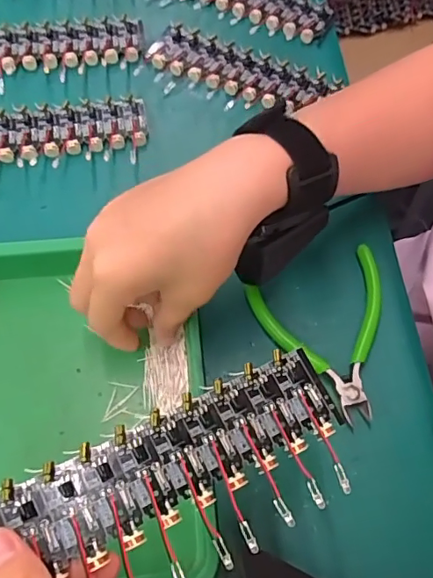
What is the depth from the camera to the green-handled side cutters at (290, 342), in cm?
33.2
